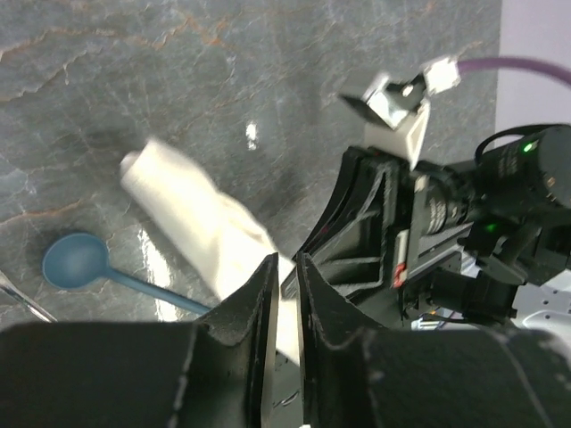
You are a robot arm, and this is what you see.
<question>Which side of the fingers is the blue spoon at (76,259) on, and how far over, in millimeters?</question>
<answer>left: 144 mm</answer>
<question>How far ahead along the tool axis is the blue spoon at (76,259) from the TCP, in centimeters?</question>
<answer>4.7 cm</answer>
